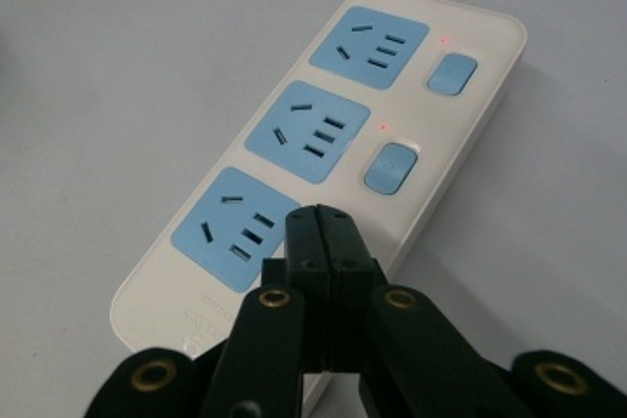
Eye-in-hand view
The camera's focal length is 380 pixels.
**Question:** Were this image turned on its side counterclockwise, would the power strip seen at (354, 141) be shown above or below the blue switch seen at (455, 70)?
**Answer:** below

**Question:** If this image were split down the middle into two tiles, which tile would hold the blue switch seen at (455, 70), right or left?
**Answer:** right

